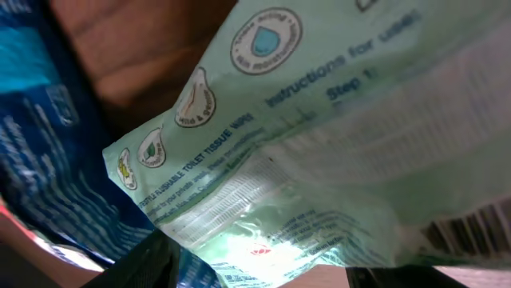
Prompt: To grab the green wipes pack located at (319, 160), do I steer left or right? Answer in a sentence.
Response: For alignment with the green wipes pack located at (319, 160), the direction of travel is right.

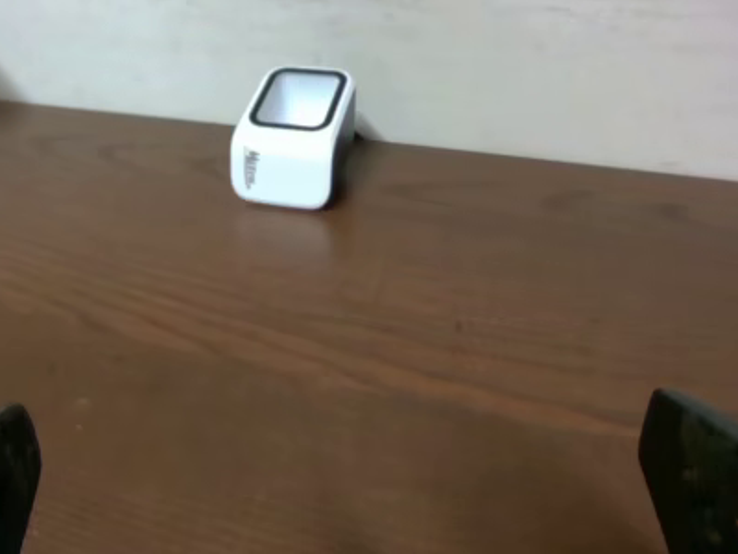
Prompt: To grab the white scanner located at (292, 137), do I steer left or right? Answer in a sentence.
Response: For alignment with the white scanner located at (292, 137), the direction of travel is left.

